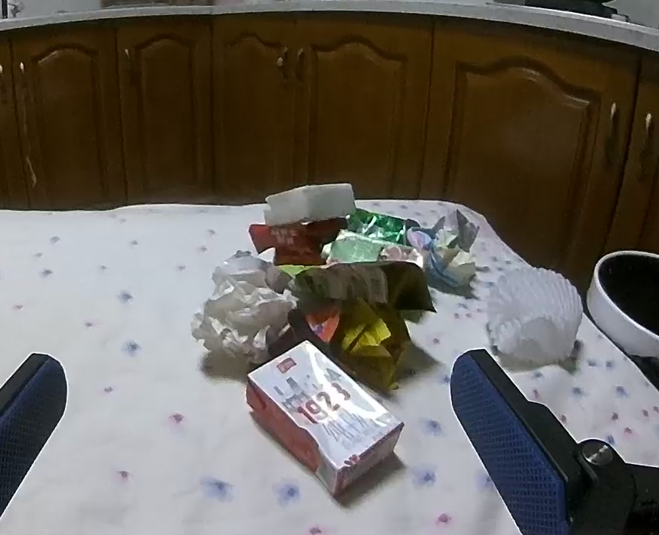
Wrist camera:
Operator: Can you see whether point (123, 409) or point (516, 70) is farther from the camera?
Robot: Point (516, 70)
Operator: Compute the depth of point (235, 94) in camera coordinates. (in cm)
Robot: 147.1cm
Operator: Find the depth of point (352, 54). (in cm)
Robot: 108.3cm
Operator: Is point (254, 37) less than 190cm out from the lens?
Robot: Yes
Operator: Tell me how far it is between point (636, 403) and point (119, 214). (in cm)
Robot: 58.0cm
Operator: Taking point (636, 403) as the reference, how far behind it is point (119, 214) in depth? (in cm)
Robot: 23.5cm
